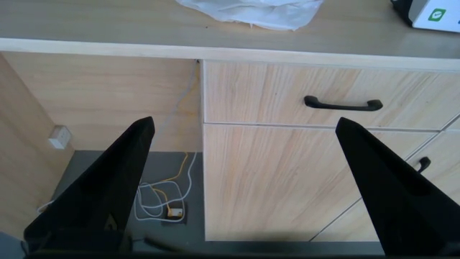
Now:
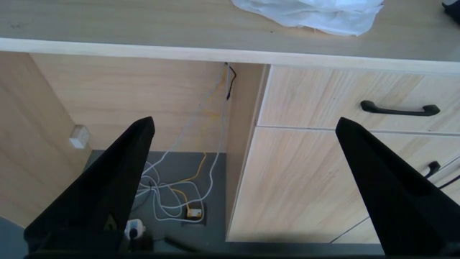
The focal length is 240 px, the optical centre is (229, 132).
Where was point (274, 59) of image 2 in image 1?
[204, 54]
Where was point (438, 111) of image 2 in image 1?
[381, 105]
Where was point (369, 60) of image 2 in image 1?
[300, 55]
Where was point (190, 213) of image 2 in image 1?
[170, 212]
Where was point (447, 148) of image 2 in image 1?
[402, 144]
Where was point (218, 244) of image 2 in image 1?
[198, 244]
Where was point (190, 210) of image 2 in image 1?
[170, 209]
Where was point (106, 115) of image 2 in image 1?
[86, 115]
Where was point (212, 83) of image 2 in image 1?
[188, 82]
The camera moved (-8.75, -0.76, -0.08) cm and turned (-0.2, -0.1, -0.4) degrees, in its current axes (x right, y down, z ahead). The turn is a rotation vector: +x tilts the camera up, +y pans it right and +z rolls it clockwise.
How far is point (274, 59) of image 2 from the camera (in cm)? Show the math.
In image 1: (204, 54)
Lens distortion: small
With the camera's turn undone = (204, 54) rotated by (0.2, 0.1, 0.4) degrees = (205, 53)
Shift in x = 205 - 274 = -69 px
Pixels from centre = 205 - 229 = -24 px
Depth = (focal length * move right - pixels from centre * move ahead) / shift = (240 * (-8.75) - (-24) * (-0.08)) / (-69) = (-2100 - 1.92) / (-69) = -2101.92 / (-69) = 30.5 cm
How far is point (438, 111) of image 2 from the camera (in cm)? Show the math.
In image 1: (381, 105)
Lens distortion: small
With the camera's turn undone = (381, 105) rotated by (0.2, 0.1, 0.4) degrees = (382, 105)
Shift in x = 382 - 438 = -56 px
Pixels from centre = 382 - 229 = 153 px
Depth = (focal length * move right - pixels from centre * move ahead) / shift = (240 * (-8.75) - 153 * (-0.08)) / (-56) = (-2100 - (-12.24)) / (-56) = -2087.76 / (-56) = 37.3 cm
